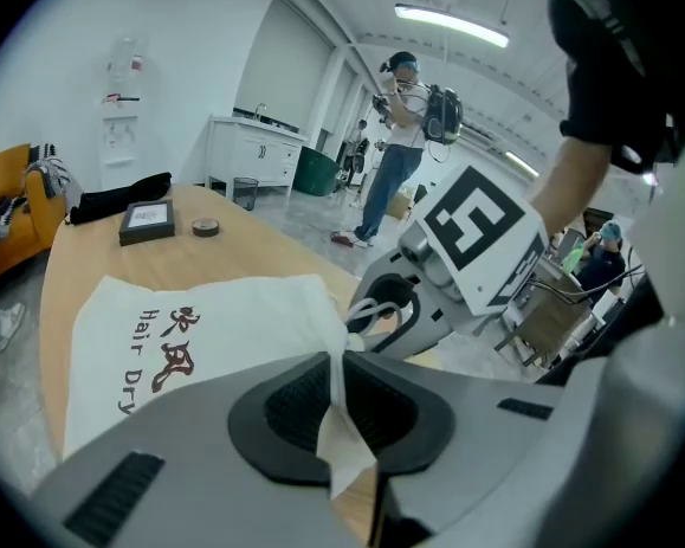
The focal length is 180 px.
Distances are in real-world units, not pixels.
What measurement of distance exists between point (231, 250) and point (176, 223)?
0.564 feet

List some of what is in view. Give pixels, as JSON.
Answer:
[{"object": "dark framed box", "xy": [149, 223]}, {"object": "black cloth", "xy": [118, 199]}, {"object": "person", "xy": [396, 137]}, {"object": "orange chair", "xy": [37, 220]}]

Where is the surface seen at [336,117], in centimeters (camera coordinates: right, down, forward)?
(-8.9, -313.4, 286.8)

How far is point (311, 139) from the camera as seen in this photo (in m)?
2.540

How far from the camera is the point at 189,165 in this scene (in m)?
1.177

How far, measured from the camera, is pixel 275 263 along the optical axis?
320mm

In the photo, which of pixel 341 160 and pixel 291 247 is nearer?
pixel 291 247

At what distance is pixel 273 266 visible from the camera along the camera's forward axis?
0.311 m

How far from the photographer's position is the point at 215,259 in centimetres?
26.9

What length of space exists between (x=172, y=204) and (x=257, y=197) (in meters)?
1.745

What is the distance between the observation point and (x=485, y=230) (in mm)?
85

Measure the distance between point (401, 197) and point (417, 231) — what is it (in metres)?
3.508

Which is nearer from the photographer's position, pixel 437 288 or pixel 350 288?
pixel 437 288

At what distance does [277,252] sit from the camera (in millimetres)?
348

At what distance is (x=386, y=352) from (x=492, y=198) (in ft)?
0.462

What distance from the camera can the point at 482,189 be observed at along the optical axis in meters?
0.085

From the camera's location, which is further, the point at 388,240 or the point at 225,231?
the point at 388,240

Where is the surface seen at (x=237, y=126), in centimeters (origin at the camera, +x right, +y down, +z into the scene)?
(-83.5, -118.6, 103.4)
